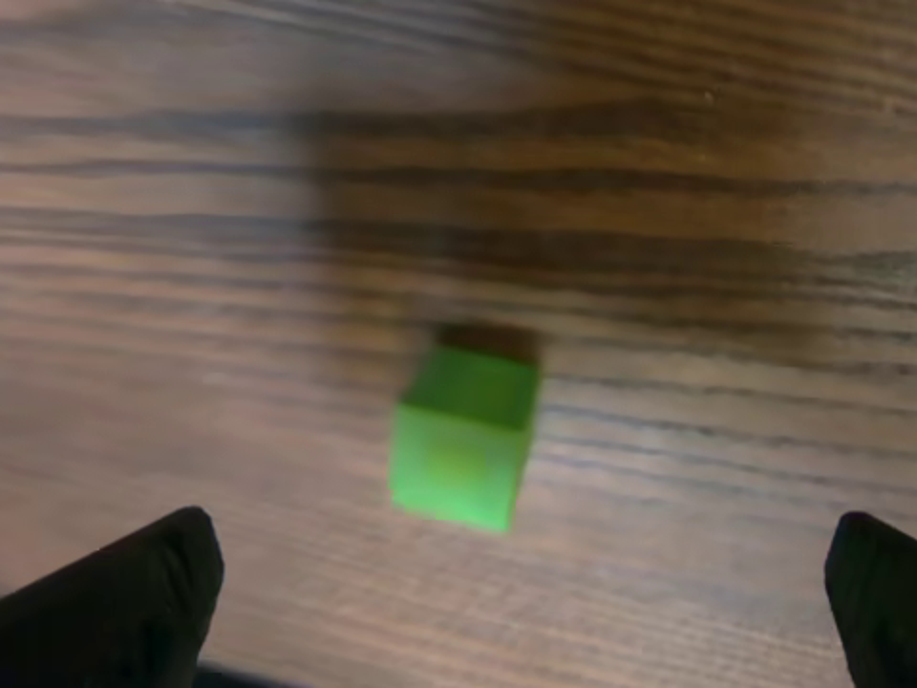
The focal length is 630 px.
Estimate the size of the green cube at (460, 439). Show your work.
Physical span ~ 3.5 cm
Edges: (443, 518), (479, 354)
Span in pixels = sqrt((479 - 443)**2 + (518 - 354)**2) = 168 px
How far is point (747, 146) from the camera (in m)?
0.111
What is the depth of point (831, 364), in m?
0.126
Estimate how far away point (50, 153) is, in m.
0.134
